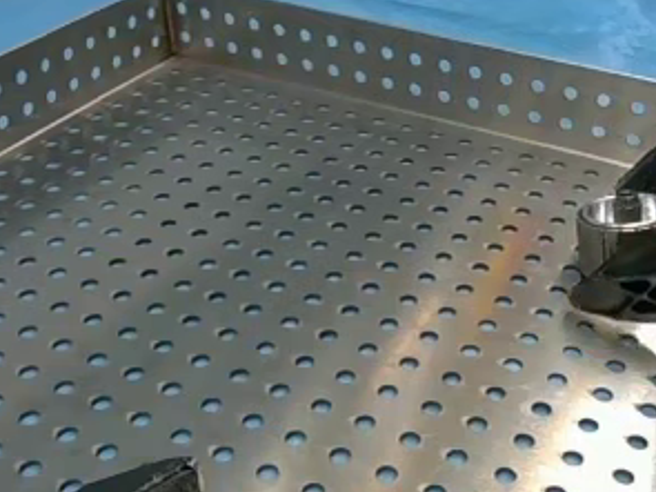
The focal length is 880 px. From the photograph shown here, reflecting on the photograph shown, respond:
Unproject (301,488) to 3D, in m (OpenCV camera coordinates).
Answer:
(-0.007, 0.068, 0.236)

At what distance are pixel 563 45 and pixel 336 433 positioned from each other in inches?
12.96

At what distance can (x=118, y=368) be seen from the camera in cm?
28.0

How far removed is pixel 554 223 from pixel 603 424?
0.373 ft

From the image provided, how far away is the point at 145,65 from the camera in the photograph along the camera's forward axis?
1.514ft

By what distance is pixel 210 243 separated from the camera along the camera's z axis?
0.335 m

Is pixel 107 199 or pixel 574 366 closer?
pixel 574 366

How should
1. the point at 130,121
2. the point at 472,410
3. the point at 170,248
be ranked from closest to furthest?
the point at 472,410 → the point at 170,248 → the point at 130,121

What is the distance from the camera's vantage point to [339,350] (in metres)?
0.283

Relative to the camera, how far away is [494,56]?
1.306 feet

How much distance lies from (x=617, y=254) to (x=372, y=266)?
88mm

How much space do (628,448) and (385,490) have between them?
7.3 cm

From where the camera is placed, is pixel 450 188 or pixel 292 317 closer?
pixel 292 317

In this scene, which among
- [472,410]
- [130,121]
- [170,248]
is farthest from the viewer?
[130,121]

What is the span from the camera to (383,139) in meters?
0.406

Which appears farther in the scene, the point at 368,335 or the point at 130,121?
the point at 130,121

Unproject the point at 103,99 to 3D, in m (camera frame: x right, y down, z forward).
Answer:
(-0.106, -0.068, 0.437)

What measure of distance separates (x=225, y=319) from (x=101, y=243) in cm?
6.8

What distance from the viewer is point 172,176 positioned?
1.231ft

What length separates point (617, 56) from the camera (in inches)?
19.43

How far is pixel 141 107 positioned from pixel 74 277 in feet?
0.446

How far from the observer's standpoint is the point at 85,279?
31.7 centimetres

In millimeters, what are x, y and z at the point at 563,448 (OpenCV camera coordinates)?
(69, 60, 244)
